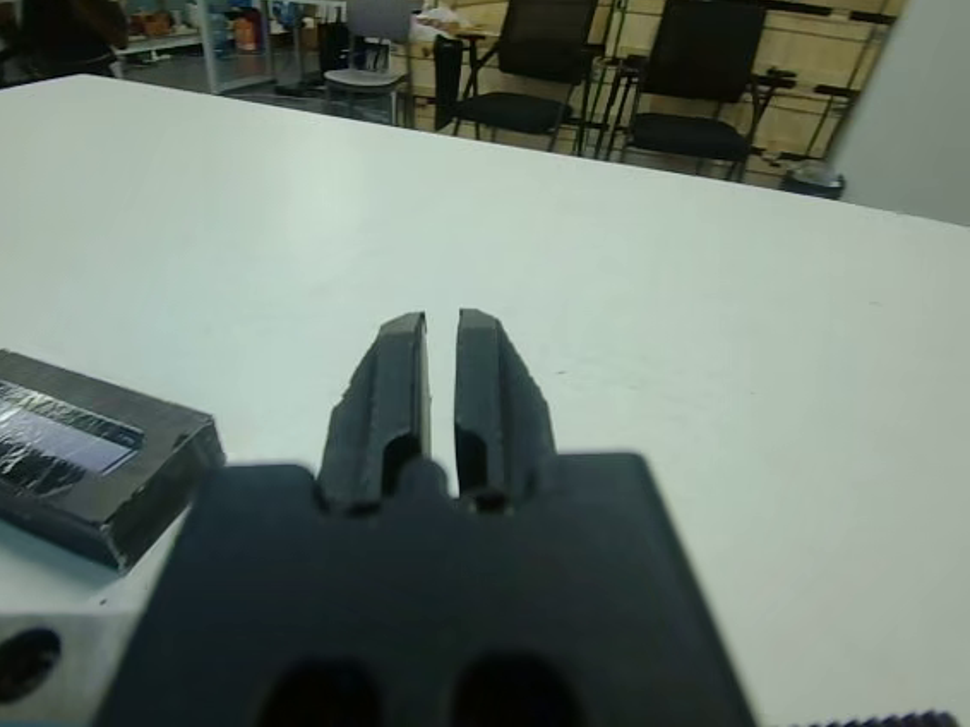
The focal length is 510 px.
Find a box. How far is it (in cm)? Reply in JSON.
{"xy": [47, 479], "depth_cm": 17.5}
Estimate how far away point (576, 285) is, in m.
0.354
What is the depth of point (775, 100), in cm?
217.3
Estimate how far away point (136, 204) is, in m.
0.419
